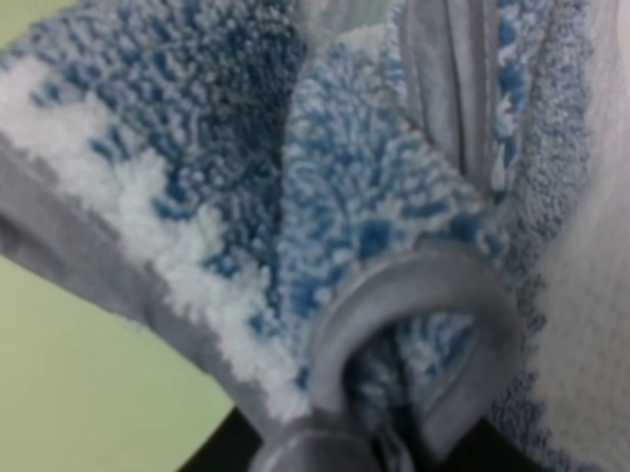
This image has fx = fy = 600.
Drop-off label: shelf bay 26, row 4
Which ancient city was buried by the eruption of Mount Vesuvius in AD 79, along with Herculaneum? Pompeii was buried by that eruption.
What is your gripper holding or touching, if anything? It seems to be gripping the edge of a blue and white fluffy cloth at the bottom of the view.
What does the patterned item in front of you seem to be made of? It seems to be made of soft, looped terry fabric like a towel.
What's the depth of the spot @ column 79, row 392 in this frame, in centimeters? 25.2 centimeters.
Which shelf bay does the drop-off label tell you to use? The label says to use shelf bay 26.
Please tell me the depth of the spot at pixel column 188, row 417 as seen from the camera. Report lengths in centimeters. 25.3 centimeters.
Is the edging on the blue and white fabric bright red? No, it's grey.
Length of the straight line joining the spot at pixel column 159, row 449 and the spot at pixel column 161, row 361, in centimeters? 3.7 centimeters.
